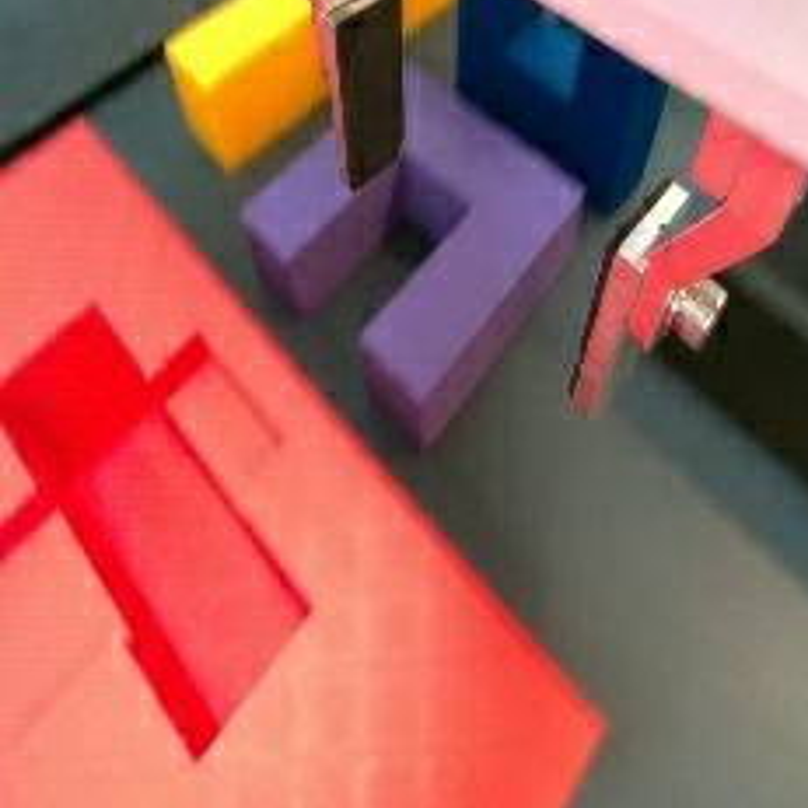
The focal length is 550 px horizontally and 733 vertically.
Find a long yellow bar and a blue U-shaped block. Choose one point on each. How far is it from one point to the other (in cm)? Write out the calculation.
Long yellow bar: pixel (246, 71), depth ≈ 25.1 cm
Blue U-shaped block: pixel (575, 99), depth ≈ 23.7 cm
Gap in the image plane ≈ 14.9 cm
Depth gap = 25.1 − 23.7 = 1.4 cm
Straight-line distance = √(gap in the image plane² + depth gap²) = √(14.9² + 1.4²) = 15.0 cm
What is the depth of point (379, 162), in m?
0.164
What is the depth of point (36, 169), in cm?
19.2
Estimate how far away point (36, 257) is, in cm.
17.5
